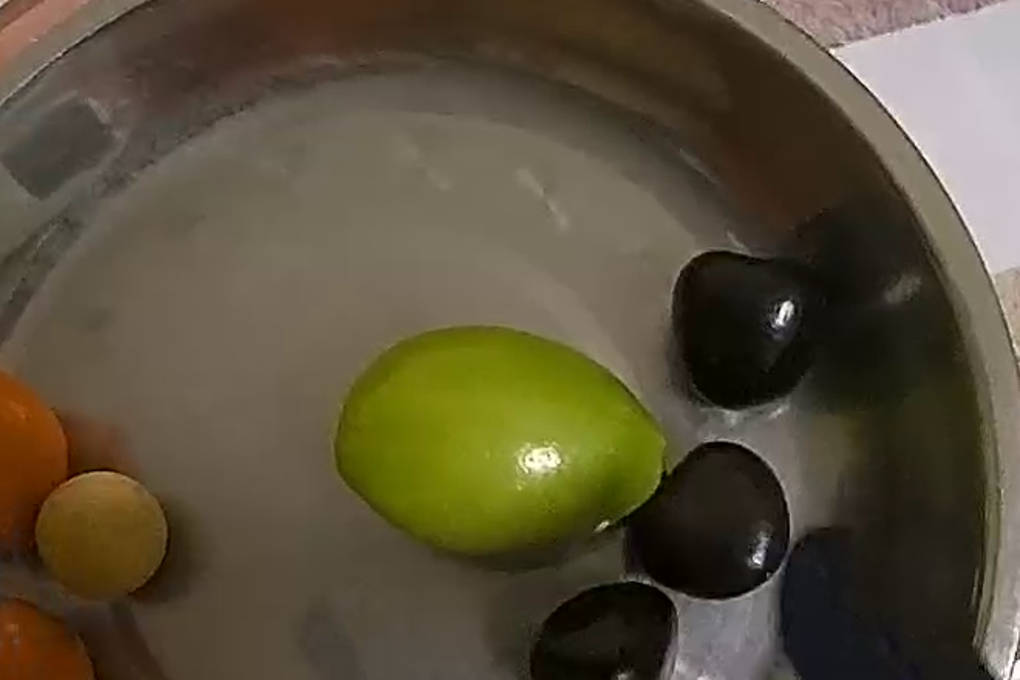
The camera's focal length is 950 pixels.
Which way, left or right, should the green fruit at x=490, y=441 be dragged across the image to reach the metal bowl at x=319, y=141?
left

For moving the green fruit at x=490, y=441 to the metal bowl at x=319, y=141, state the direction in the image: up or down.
up

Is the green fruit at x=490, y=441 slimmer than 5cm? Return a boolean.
true

